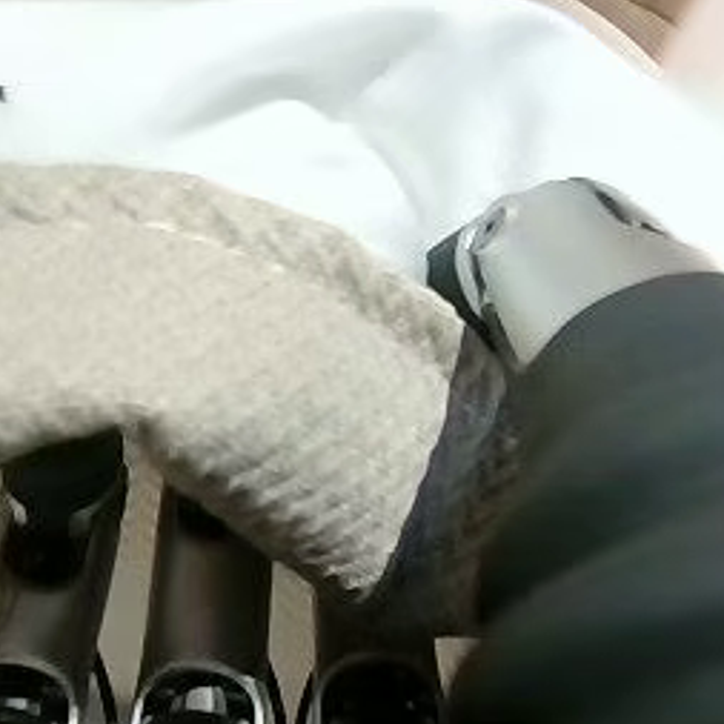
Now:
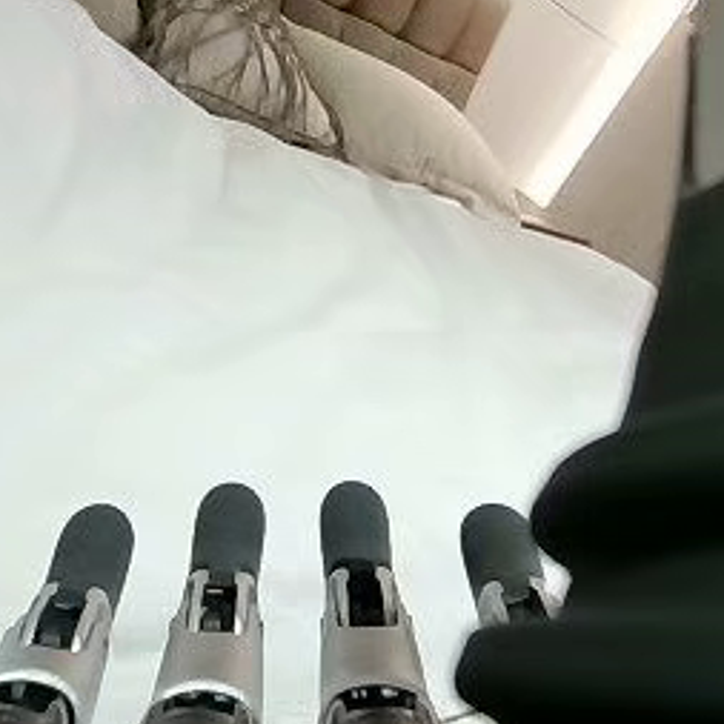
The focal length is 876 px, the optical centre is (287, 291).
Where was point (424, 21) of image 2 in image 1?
out of view
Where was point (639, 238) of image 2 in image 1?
out of view
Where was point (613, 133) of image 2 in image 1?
out of view
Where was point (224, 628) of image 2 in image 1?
on the gripper
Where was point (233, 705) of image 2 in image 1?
on the gripper
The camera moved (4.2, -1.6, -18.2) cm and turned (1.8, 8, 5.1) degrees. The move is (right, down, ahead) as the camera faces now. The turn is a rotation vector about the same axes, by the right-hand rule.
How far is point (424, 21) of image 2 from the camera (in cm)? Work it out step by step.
Match in image 1: out of view, so can't triangulate
Depth by eye ≈ 192.5 cm
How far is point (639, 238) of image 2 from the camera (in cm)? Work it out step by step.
Match in image 1: out of view, so can't triangulate
Depth by eye ≈ 285.7 cm
